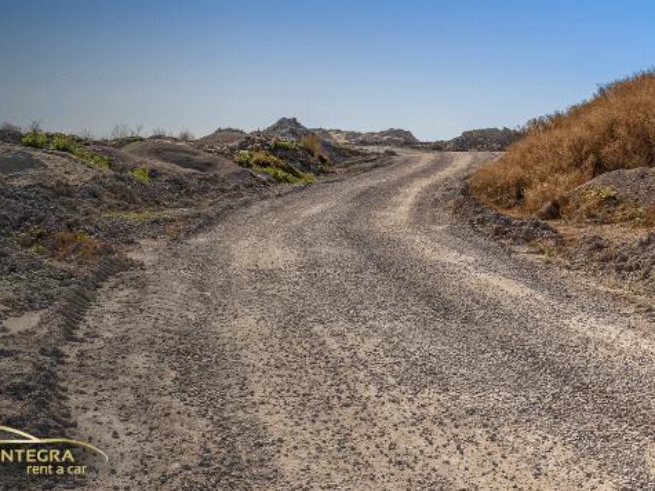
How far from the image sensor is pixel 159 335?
815 cm

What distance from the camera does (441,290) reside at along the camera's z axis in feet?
33.6

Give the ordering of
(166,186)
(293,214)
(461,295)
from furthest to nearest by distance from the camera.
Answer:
(166,186) > (293,214) > (461,295)

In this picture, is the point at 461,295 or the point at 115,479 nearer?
the point at 115,479

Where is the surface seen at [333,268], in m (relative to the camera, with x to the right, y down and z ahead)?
(0.10, 0.35, 11.87)

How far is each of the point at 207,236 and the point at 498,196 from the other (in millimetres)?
7867

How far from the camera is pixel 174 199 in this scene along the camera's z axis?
67.4 feet

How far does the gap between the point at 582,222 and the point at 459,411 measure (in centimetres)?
959

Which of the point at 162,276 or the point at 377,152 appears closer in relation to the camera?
the point at 162,276

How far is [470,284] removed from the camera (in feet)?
34.5

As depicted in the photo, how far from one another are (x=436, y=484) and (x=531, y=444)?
2.97 feet

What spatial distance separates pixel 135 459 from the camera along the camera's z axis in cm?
522

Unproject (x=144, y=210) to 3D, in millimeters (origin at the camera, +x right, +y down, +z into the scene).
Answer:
(-4352, -845, 18657)

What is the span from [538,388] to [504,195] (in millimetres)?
13149

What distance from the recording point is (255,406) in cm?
613

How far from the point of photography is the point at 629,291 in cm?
986

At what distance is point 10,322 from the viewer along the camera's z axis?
318 inches

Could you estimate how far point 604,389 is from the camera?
247 inches

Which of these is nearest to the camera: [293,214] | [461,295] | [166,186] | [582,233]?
[461,295]

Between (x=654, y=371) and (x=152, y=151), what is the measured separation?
73.3 feet

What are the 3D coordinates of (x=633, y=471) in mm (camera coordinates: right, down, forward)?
(1995, 1474, 4798)

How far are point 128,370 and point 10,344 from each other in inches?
45.5

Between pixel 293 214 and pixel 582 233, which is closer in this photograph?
pixel 582 233
